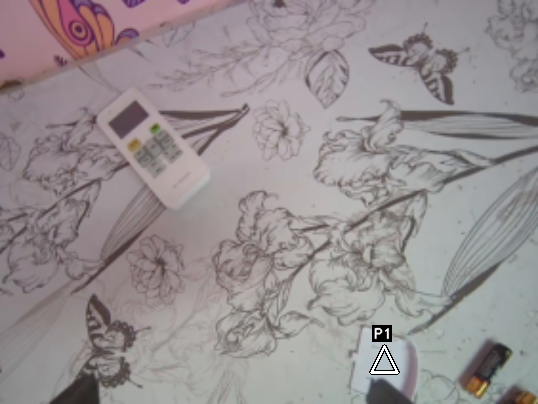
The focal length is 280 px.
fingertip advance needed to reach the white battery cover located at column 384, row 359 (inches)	4
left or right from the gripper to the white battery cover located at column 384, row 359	right
